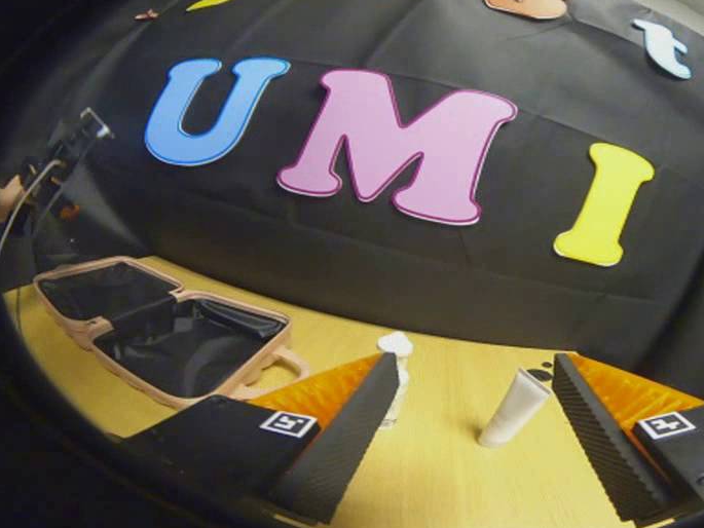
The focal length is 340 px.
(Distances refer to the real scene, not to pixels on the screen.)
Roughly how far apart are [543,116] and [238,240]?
2.240 ft

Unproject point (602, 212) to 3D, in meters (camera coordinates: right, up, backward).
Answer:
(0.493, 0.116, -0.503)

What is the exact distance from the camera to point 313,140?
572mm

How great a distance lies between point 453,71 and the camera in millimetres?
493

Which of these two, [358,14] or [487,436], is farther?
[358,14]

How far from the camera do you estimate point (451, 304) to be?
64.8 centimetres

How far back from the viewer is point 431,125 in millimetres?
527

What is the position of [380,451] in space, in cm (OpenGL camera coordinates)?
(1.0, -27.2, -36.1)

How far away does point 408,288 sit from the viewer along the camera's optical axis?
650 millimetres

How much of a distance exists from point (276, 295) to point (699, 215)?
1.062m

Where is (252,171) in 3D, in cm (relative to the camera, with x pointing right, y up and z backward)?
(-21.2, 19.6, -61.2)

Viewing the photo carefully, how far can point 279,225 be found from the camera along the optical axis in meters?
0.643

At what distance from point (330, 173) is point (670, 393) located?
0.593 meters

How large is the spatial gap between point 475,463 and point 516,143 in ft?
1.991

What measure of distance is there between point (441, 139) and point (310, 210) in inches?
11.17

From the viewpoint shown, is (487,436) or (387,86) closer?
(487,436)

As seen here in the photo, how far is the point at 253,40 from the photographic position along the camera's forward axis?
21.00 inches

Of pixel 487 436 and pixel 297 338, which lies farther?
pixel 297 338

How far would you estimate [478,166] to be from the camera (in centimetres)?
53.1

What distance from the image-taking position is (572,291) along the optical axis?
0.573 m

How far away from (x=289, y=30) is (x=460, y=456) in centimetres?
90.0
